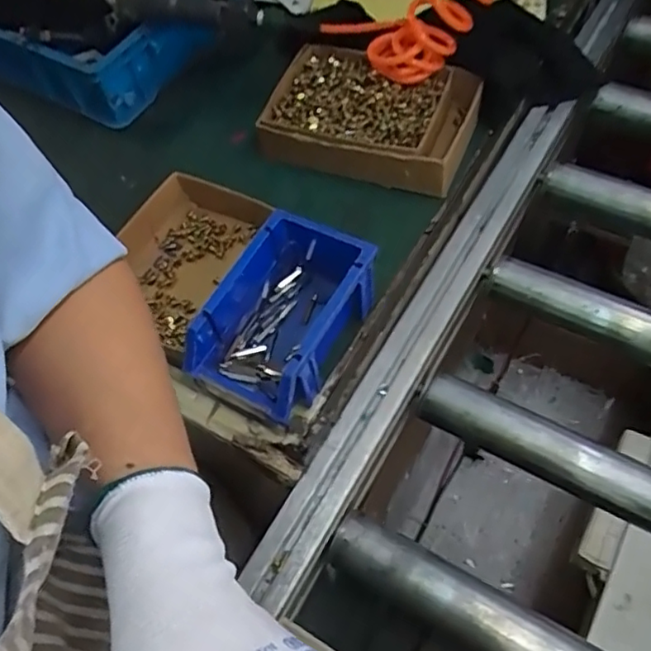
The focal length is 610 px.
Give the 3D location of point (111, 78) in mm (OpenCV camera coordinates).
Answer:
(-251, -291, 722)

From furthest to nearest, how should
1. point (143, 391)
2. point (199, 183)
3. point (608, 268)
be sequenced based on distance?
point (608, 268), point (199, 183), point (143, 391)

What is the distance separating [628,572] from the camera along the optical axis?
649 millimetres

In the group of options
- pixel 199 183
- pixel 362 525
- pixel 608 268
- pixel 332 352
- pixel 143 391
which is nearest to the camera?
pixel 143 391

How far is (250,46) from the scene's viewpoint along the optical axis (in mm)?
688

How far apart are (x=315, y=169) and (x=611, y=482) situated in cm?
41.7

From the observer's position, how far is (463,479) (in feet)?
3.845

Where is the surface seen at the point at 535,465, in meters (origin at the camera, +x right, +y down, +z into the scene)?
(0.181, 0.120, 0.528)

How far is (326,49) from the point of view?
0.713m

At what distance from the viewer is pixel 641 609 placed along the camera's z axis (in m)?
0.637

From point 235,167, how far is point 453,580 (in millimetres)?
510

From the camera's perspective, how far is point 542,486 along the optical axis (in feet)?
3.665

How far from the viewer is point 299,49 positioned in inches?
28.03

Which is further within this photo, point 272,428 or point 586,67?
point 586,67

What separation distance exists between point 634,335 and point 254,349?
35.8cm

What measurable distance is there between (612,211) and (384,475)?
1.716 ft

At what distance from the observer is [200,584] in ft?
0.750

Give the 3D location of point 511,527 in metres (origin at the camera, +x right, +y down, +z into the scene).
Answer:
(0.352, 0.382, 1.162)

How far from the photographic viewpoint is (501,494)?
116.0 centimetres

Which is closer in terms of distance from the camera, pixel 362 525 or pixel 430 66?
pixel 362 525

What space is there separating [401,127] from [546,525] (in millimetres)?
828

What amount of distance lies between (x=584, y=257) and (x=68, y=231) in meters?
0.957

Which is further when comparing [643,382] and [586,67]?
[643,382]
